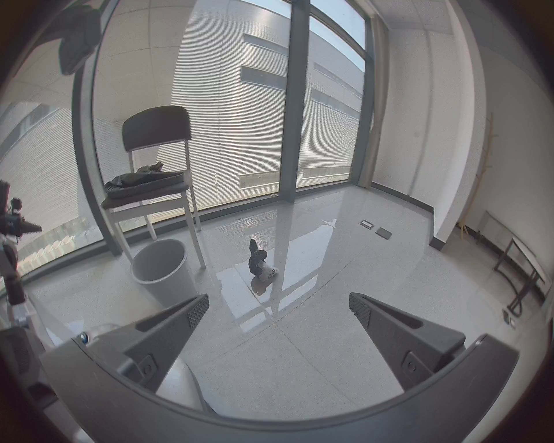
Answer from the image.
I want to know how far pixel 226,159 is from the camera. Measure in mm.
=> 1074 mm
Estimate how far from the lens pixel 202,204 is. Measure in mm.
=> 1116 mm
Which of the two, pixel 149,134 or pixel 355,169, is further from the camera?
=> Pixel 355,169
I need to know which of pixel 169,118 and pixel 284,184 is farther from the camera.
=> Pixel 284,184
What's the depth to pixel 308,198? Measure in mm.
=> 1590 mm
